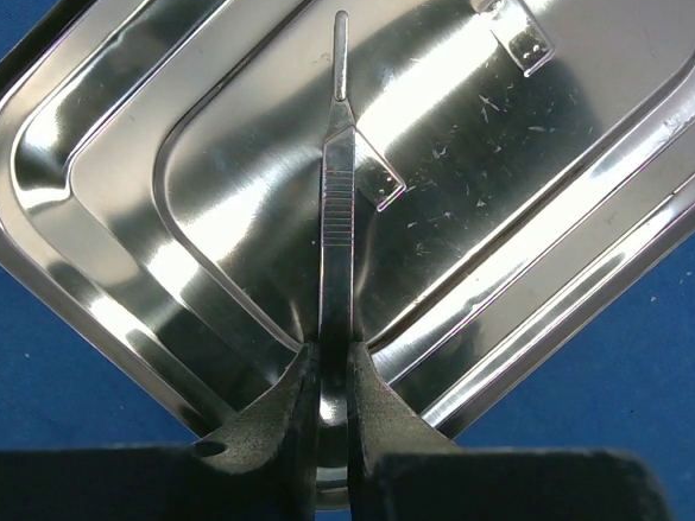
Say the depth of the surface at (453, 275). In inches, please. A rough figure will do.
Approx. 6 in
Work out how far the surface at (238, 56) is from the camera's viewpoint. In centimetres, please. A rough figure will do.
Approx. 13 cm
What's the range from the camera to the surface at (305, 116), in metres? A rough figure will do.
Approx. 0.14 m
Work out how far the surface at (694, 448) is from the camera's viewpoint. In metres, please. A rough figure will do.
Approx. 0.16 m
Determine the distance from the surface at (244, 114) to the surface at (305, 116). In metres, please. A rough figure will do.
Approx. 0.02 m
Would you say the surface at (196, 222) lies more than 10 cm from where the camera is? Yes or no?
Yes
